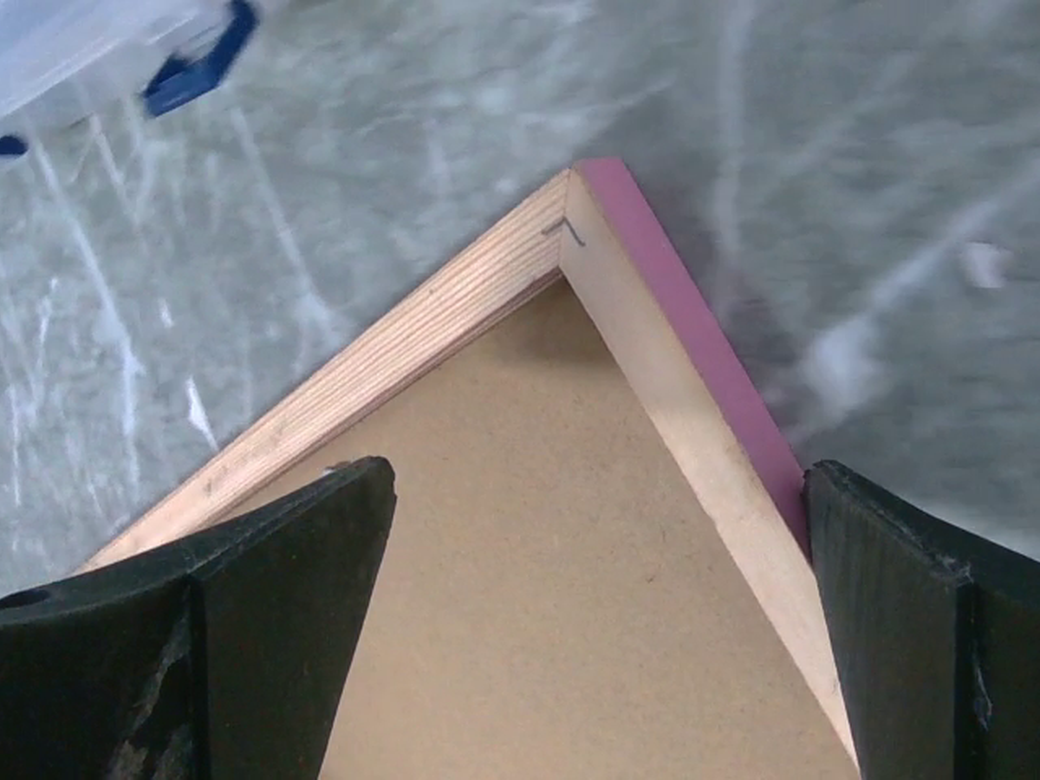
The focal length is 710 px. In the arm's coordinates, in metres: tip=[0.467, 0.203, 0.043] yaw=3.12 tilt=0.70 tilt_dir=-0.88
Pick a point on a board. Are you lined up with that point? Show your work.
Board: at (593, 645)
Where the gripper would land if it went straight down: (647, 435)
Error right in the image ≈ -0.015 m
Error up in the image ≈ -0.067 m
Image right, in the arm's axes = (cos(yaw), sin(yaw)) = (cos(3.12), sin(3.12)) = (-1.000, 0.022)
Image up, in the arm's axes = (-sin(yaw), cos(yaw)) = (-0.022, -1.000)
Move = error right × image right + error up × image up = -0.015 × (-1.000, 0.022) + (-0.067) × (-0.022, -1.000) = (0.016, 0.067) m
Target = tip + move = (0.467, 0.203) + (0.016, 0.067) = (0.483, 0.270) m
Distance to move = √(0.016² + 0.067²) = 0.069 m
Lined up (within 0.02 m)? 0.069 ≥ 0.02, so no
